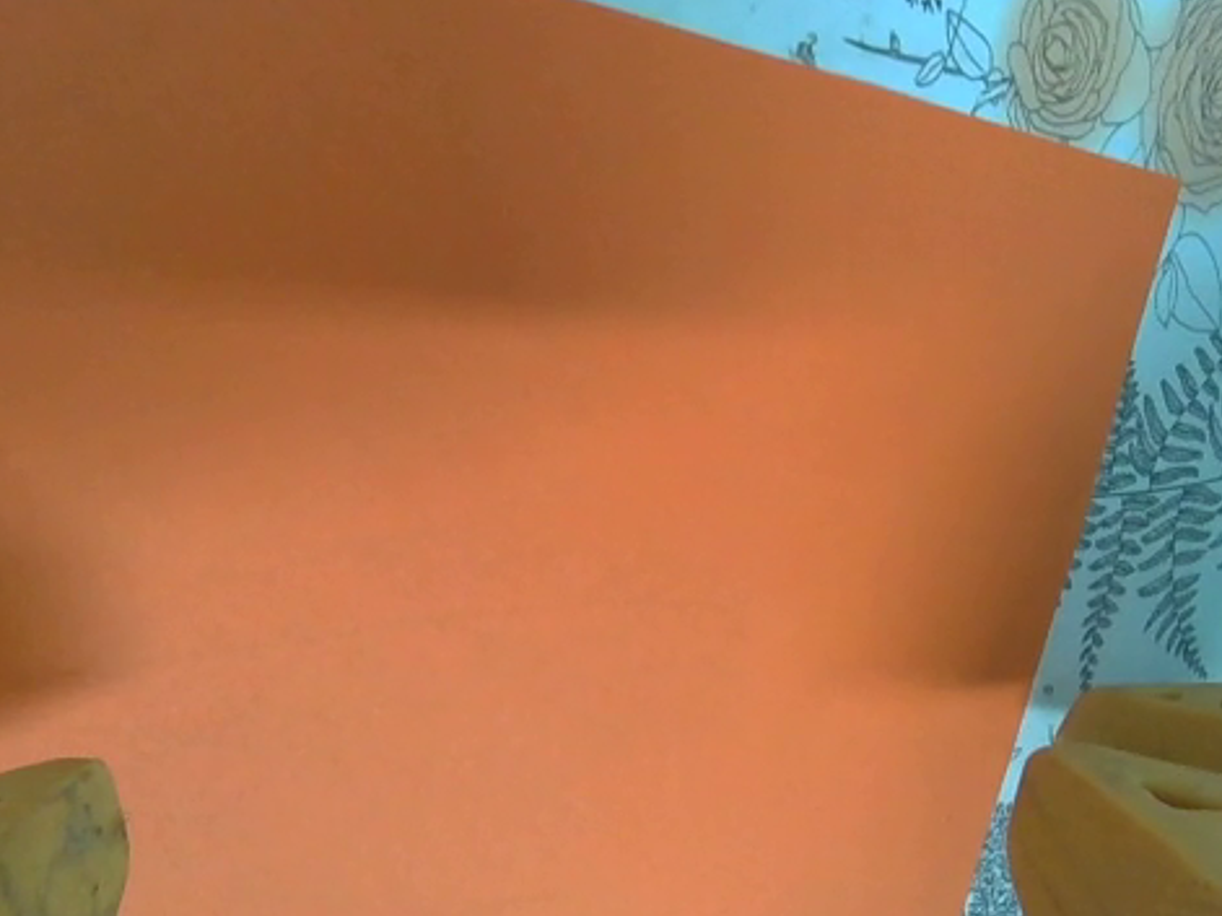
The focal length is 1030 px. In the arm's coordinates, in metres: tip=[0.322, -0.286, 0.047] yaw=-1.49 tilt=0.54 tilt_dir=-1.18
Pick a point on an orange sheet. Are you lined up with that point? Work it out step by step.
Orange sheet: pixel (499, 434)
Where the gripper would land: (414, 637)
Error right in the image: about 0.012 m
Error up in the image: about 0.024 m
Image right, in the arm's axes = (cos(yaw), sin(yaw)) = (cos(-1.49), sin(-1.49)) = (0.081, -0.997)
Image up, in the arm's axes = (-sin(yaw), cos(yaw)) = (0.997, 0.081)
Move = error right * image right + error up * image up = 0.012 * (0.081, -0.997) + 0.024 * (0.997, 0.081) = (0.025, -0.010) m
New position = tip + move = (0.322, -0.286) + (0.025, -0.010) = (0.347, -0.296) m
Length of the move = sqrt(0.025^2 + (-0.010)^2) = 0.027 m
Lined up (within 0.02 m)? 0.027 >= 0.02, so no
